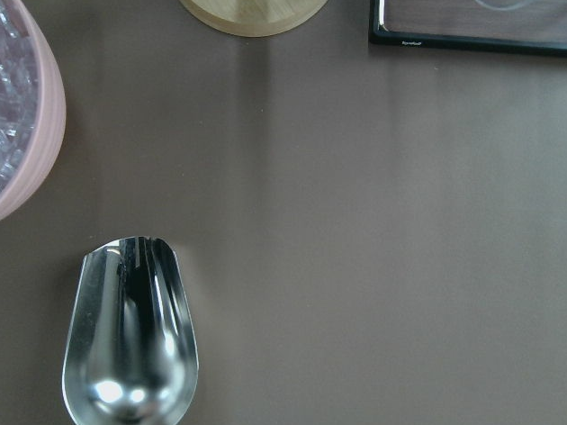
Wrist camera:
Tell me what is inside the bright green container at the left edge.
The container at the left edge is pink, not green, and it holds clear, shiny pieces that look like ice.
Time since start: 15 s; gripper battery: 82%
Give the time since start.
The time since start is 15 s.
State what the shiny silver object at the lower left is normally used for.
Scooping up loose items
What is the depth value of the metal scoop at column 131, row 339, in inches?
12.2 inches
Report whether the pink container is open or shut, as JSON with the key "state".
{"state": "open"}
